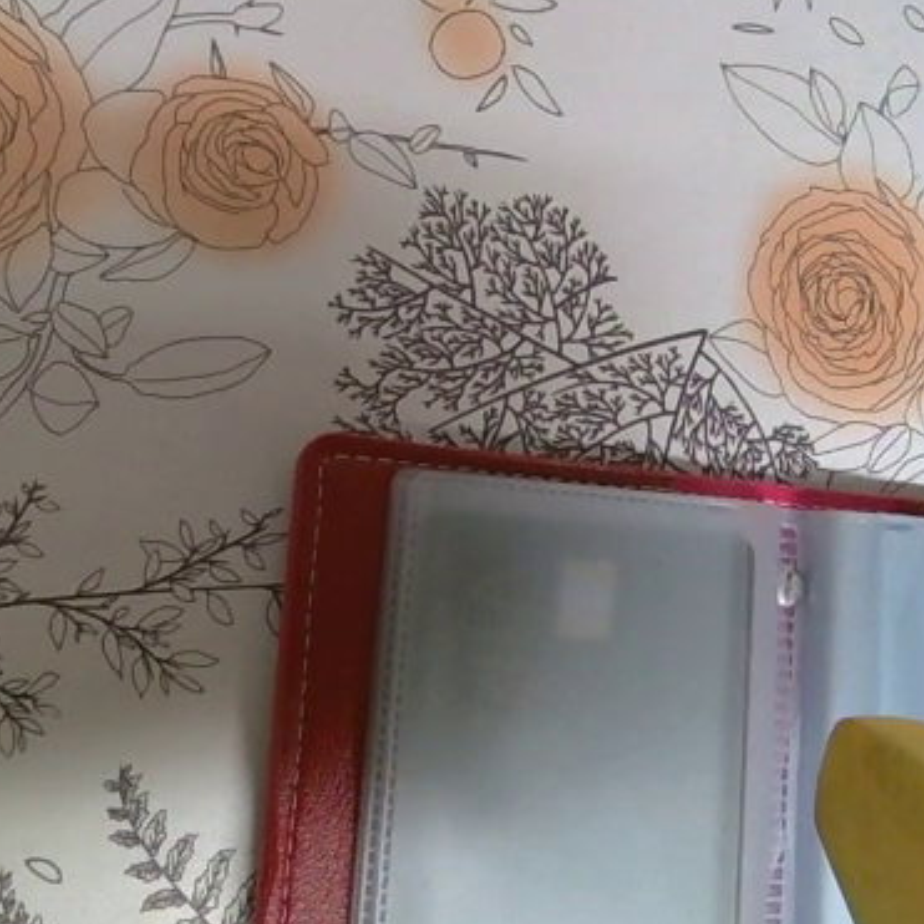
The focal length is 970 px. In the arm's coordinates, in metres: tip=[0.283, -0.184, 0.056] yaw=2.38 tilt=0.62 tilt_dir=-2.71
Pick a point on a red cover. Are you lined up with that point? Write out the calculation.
Red cover: at (344, 471)
Where the gripper would land, going straight down: (264, 696)
Error right in the image ~ 0.011 m
Error up in the image ~ 0.032 m
Image right, in the arm's axes = (cos(yaw), sin(yaw)) = (cos(2.38), sin(2.38)) = (-0.724, 0.690)
Image up, in the arm's axes = (-sin(yaw), cos(yaw)) = (-0.690, -0.724)
Move = error right * image right + error up * image up = 0.011 * (-0.724, 0.690) + 0.032 * (-0.690, -0.724) = (-0.030, -0.016) m
Goal = tip + move = (0.283, -0.184) + (-0.030, -0.016) = (0.253, -0.200) m
Length of the move = sqrt((-0.030)**2 + (-0.016)**2) = 0.034 m
Lined up (within 0.02 m)? 0.034 >= 0.02, so no
